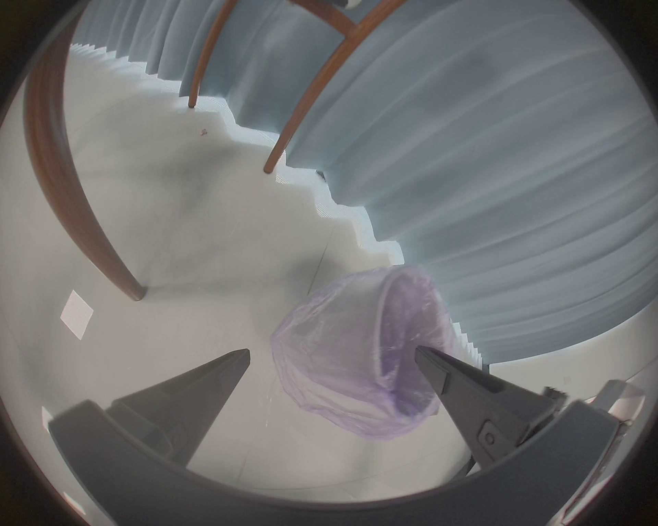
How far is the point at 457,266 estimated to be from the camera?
612mm

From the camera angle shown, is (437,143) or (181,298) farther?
(437,143)

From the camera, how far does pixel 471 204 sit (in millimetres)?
427

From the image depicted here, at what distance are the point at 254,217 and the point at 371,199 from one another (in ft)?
1.209

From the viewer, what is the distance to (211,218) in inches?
12.93

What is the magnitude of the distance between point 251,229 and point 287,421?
0.414 metres

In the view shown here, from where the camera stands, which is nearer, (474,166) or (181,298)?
(181,298)

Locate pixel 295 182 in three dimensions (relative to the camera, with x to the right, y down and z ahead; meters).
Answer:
(-0.097, -0.244, 0.511)

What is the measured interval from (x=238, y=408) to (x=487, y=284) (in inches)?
36.94

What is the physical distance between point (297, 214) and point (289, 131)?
0.213 meters

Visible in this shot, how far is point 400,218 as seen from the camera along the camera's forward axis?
52.9 cm

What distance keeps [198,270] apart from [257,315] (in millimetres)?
143

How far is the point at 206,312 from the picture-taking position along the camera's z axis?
10.66 inches

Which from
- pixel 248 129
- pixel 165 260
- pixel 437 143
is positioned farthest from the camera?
pixel 248 129

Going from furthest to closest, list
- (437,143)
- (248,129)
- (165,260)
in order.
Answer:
(248,129) → (437,143) → (165,260)

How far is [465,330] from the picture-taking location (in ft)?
3.005

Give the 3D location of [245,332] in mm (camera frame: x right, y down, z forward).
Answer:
(-155, 131, 302)

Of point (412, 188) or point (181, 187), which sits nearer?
point (181, 187)

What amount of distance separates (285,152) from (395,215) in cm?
38.6

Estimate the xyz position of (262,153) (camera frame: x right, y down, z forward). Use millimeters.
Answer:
(-198, -329, 464)

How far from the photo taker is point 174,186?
28.9 cm

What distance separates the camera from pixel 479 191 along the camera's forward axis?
1.152ft

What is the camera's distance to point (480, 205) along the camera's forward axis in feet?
1.372
